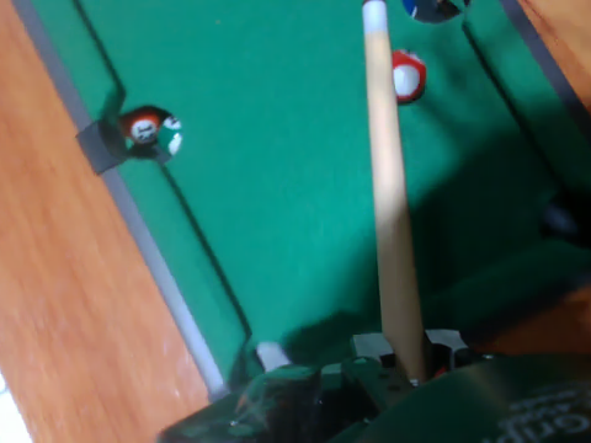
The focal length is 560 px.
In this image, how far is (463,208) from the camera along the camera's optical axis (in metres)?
0.288

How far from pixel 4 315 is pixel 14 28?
0.179 m

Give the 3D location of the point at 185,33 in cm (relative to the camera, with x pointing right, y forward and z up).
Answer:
(-5.8, 29.8, 9.9)

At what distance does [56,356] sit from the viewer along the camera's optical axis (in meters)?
0.332

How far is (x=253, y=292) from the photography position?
0.278m

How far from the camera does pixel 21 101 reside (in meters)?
0.352

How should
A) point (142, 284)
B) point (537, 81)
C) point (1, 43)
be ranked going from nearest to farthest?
point (537, 81)
point (142, 284)
point (1, 43)

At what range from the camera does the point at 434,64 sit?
0.976 ft

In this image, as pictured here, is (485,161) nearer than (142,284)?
Yes

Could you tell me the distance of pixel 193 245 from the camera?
0.276 metres

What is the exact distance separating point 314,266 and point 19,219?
0.189 meters

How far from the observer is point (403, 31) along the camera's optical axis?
0.984 feet

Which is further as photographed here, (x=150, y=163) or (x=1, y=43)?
(x=1, y=43)

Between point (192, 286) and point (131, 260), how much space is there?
3.25 inches

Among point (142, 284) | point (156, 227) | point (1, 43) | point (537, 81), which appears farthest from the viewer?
point (1, 43)

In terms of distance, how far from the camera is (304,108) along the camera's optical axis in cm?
29.0

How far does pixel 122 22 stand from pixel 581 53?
27.2 cm

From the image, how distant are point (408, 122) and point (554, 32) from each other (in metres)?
0.131

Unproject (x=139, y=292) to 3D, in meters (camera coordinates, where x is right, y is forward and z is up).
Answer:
(-0.093, 0.335, -0.042)

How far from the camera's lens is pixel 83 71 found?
0.937ft

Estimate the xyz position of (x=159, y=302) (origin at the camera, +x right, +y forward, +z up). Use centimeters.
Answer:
(-8.1, 33.4, -4.8)

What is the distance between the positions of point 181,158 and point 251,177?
0.038 meters

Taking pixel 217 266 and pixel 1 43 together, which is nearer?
pixel 217 266
